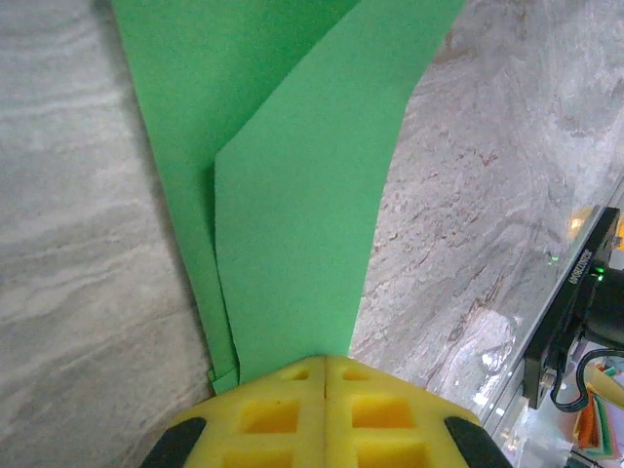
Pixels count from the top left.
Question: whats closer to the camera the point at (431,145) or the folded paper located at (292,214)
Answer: The folded paper located at (292,214)

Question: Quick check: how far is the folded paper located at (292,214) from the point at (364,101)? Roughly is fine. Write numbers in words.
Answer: Twenty-nine millimetres

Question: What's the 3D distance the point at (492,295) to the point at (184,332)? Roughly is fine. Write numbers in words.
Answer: One hundred fifty-four millimetres

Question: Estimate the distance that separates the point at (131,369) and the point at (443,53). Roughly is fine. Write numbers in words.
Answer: One hundred three millimetres

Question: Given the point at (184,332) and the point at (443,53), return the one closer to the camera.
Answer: The point at (184,332)

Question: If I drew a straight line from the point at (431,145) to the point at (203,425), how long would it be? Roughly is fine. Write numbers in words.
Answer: Eighty-nine millimetres

